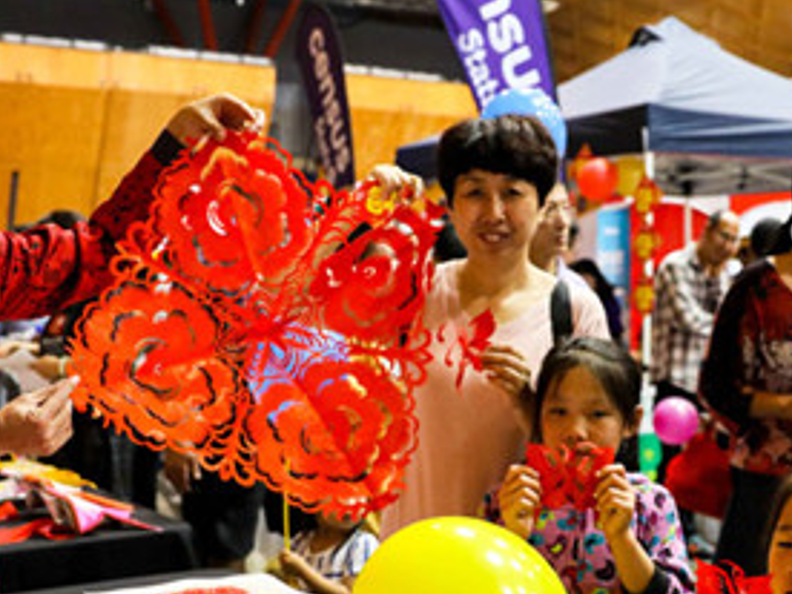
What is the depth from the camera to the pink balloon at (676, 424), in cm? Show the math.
Opposite edges: (676, 396), (676, 446)
Actual size across the view ≈ 19.5 cm
Size in the image = 446 - 396 = 50 px
Focal length ≈ 1140 px
Depth = focal length · actual size / size in the image = 1140 · 19.5 / 50 = 444.6 cm
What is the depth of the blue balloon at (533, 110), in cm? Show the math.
Opposite edges: (484, 104), (567, 146)
Actual size across the view ≈ 20.0 cm
Size in the image = √((567 - 484)² + (146 - 104)²) = 93 px
Depth = focal length · actual size / size in the image = 1140 · 20.0 / 93 = 245.2 cm
